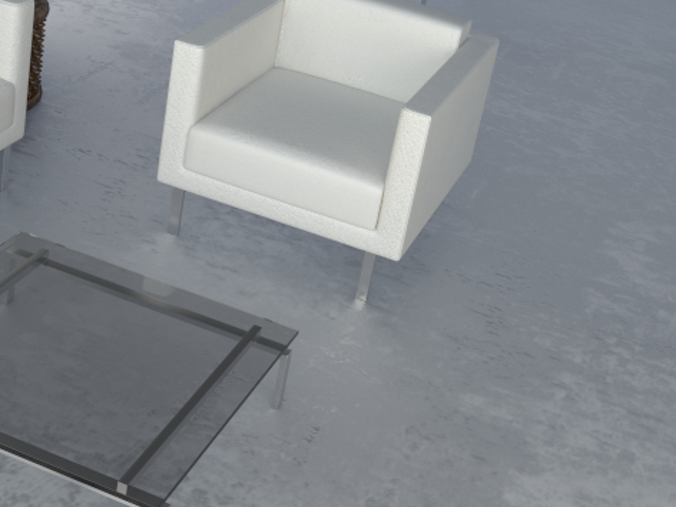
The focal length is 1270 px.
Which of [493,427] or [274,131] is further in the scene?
[274,131]

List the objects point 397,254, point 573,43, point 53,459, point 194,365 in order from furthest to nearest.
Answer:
1. point 573,43
2. point 397,254
3. point 194,365
4. point 53,459

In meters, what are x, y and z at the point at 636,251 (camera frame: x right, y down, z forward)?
(0.97, -0.01, 4.16)

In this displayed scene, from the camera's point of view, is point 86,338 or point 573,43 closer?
point 86,338

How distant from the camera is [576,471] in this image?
10.1ft

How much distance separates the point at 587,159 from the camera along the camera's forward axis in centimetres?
476

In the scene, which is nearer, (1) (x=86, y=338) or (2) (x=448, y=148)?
(1) (x=86, y=338)

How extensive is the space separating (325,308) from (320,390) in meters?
0.39

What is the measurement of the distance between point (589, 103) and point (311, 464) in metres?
2.84

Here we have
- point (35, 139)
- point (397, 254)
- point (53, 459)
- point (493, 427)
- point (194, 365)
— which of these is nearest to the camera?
point (53, 459)

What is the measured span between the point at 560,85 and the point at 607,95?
0.20m

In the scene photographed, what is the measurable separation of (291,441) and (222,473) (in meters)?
0.21

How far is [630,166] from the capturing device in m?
4.77

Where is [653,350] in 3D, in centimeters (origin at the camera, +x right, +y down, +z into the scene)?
(89, 27, 363)

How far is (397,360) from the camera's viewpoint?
3352 millimetres

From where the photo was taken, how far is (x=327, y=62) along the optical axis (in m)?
3.95

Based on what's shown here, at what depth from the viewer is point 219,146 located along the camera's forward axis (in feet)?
11.5

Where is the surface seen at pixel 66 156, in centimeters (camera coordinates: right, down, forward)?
(-87, -31, 403)

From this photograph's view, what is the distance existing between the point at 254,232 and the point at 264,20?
64cm

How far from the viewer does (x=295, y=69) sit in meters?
4.01

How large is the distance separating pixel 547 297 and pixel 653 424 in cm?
60

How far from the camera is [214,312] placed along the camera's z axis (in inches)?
120

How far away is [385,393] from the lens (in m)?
3.22
